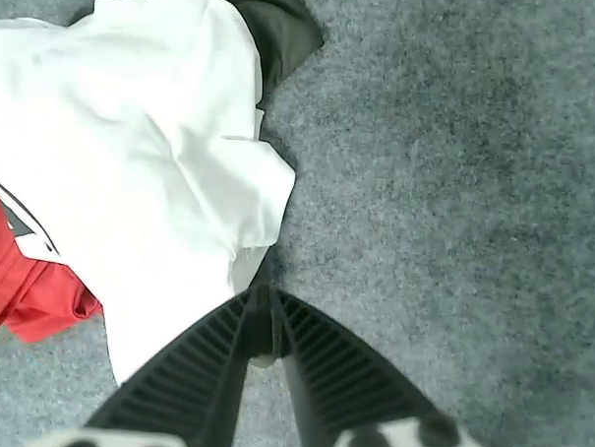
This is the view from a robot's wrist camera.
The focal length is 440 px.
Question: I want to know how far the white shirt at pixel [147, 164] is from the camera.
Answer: 20 cm.

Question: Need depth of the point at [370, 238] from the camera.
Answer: 26 cm.

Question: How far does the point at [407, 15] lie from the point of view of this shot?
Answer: 25 cm.

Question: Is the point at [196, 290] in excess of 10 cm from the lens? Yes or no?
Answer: Yes.

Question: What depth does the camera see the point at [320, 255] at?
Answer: 26 cm.

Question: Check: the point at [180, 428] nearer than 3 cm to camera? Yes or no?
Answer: No.

